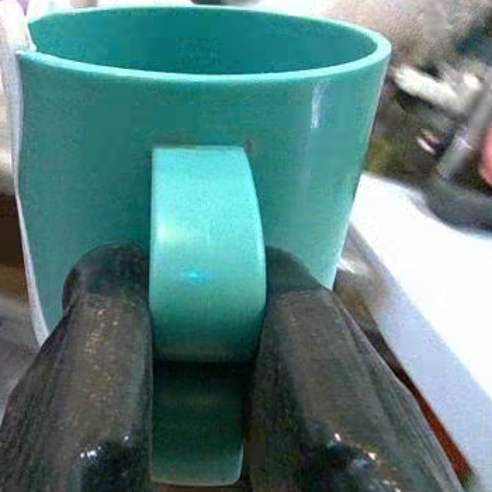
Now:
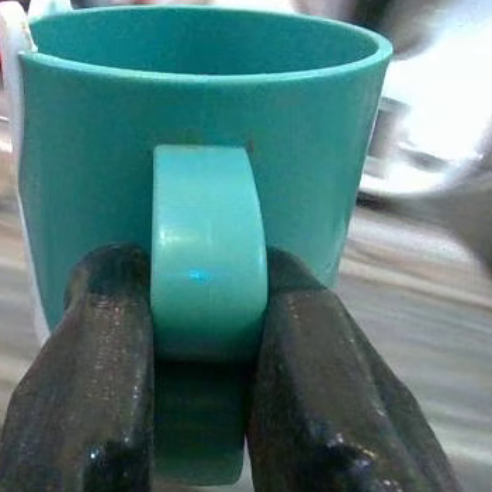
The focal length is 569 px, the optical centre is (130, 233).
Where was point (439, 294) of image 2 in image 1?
hidden
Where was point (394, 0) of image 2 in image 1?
out of view
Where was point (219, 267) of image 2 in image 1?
moved
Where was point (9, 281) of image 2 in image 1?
out of view
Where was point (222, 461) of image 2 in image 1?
on the gripper
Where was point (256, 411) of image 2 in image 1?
on the gripper
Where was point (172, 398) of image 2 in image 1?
on the gripper
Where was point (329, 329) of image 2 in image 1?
on the gripper
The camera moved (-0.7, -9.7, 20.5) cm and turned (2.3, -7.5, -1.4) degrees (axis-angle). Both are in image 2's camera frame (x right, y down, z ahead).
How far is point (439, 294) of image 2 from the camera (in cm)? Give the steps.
Match in image 1: hidden, so can't triangulate
Depth ≈ 37.7 cm
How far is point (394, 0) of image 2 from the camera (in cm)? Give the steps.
Match in image 1: out of view, so can't triangulate
Depth ≈ 54.0 cm
